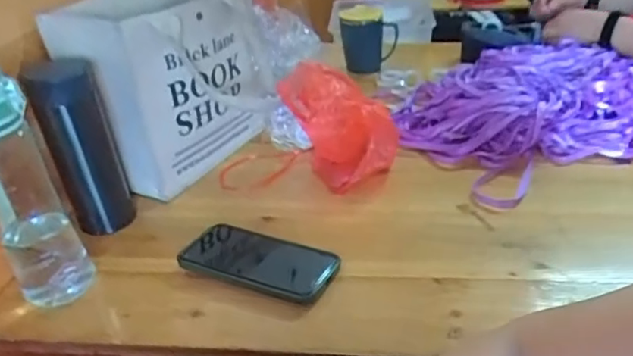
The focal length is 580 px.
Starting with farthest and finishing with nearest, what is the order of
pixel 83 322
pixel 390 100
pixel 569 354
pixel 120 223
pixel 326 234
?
pixel 390 100
pixel 120 223
pixel 326 234
pixel 83 322
pixel 569 354

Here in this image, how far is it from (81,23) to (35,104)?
0.349 ft

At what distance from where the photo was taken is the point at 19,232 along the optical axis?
61.5cm

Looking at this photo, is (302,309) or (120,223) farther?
(120,223)

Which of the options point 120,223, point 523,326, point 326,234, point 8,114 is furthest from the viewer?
point 120,223

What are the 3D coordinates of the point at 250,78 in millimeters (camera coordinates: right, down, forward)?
(-91, -140, 845)

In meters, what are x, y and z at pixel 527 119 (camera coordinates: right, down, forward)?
(0.292, -0.082, 0.773)

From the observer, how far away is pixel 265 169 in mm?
830

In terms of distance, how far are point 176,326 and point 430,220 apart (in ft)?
1.001

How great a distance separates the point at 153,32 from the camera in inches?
27.35

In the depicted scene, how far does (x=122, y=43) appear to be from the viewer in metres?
0.680

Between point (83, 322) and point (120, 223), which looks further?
point (120, 223)

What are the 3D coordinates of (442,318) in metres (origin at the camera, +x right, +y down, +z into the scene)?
(0.121, 0.135, 0.538)

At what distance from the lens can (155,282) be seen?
642mm

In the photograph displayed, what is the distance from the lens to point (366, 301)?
0.569 metres

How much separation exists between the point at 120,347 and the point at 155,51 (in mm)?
344

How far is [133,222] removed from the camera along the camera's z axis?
2.394 feet

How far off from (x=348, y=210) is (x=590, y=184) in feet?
1.035

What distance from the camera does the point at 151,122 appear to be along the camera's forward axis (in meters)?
0.745

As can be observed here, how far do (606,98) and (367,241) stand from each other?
0.439 meters

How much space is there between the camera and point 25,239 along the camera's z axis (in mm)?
627

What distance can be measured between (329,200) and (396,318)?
8.89 inches
